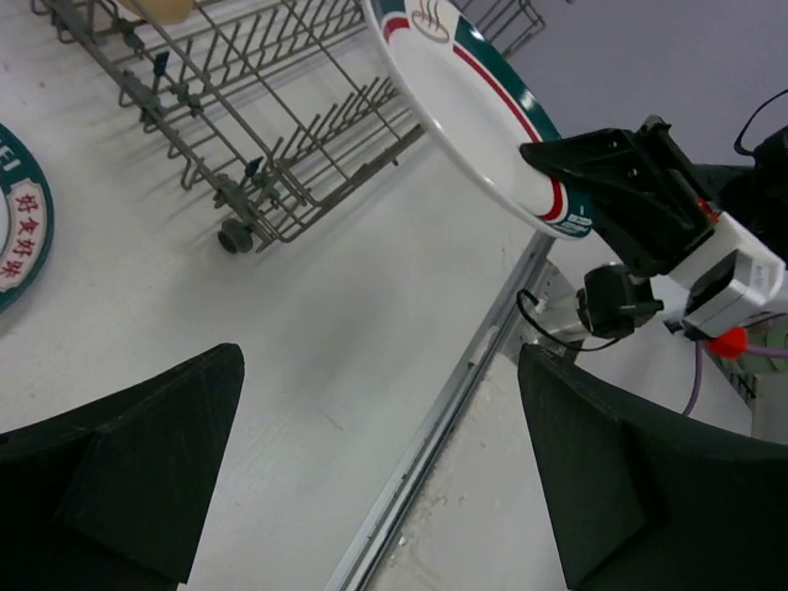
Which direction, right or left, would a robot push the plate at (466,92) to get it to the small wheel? left
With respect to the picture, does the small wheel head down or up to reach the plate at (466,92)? up
